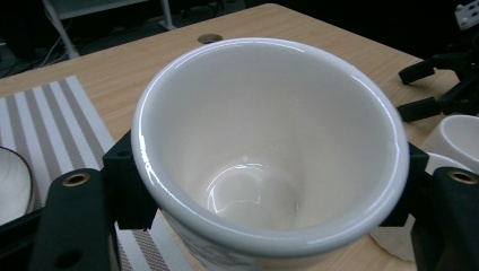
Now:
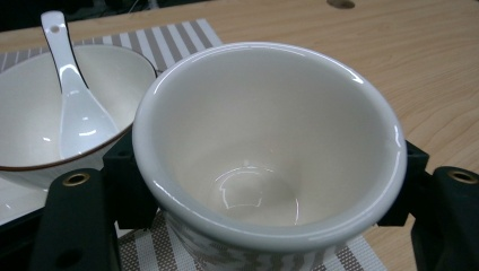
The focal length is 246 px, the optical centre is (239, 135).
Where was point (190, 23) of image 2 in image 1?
[58, 82]
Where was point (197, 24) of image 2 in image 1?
[65, 82]
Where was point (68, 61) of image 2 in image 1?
out of view
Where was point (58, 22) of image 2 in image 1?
out of view
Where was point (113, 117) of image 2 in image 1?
out of view
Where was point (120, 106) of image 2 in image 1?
out of view
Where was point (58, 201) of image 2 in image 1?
on the gripper
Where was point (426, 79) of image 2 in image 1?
hidden
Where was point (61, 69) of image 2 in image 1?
out of view
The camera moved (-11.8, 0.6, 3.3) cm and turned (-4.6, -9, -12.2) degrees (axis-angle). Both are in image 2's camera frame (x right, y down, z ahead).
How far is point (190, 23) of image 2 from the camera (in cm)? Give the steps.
Same point in image 1: (58, 82)
Lens distortion: small
Without the rotation = (58, 82) rotated by (4.6, 9, 12.2) degrees = (124, 36)
Parallax in x = 124 - 190 = -66 px
Pixels from centre = 124 - 239 = -115 px
Depth = (focal length × move right - pixels from centre × move ahead) / parallax = (246 × (-11.8) - (-115) × 3.3) / (-66) = (-2902.8 - (-379.5)) / (-66) = -2523.3 / (-66) = 38.2 cm
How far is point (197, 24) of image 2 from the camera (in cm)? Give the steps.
Same point in image 1: (65, 82)
Lens distortion: small
Without the rotation = (65, 82) rotated by (4.6, 9, 12.2) degrees = (130, 37)
Parallax in x = 130 - 197 = -67 px
Pixels from centre = 130 - 239 = -109 px
Depth = (focal length × move right - pixels from centre × move ahead) / parallax = (246 × (-11.8) - (-109) × 3.3) / (-67) = (-2902.8 - (-359.7)) / (-67) = -2543.1 / (-67) = 38.0 cm
